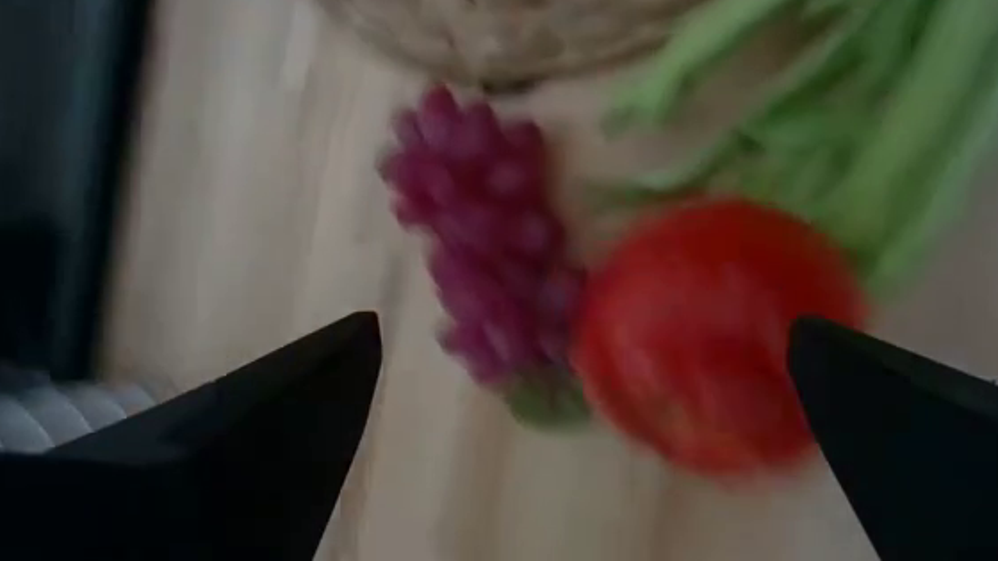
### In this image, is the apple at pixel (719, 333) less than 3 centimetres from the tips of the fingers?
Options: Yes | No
No

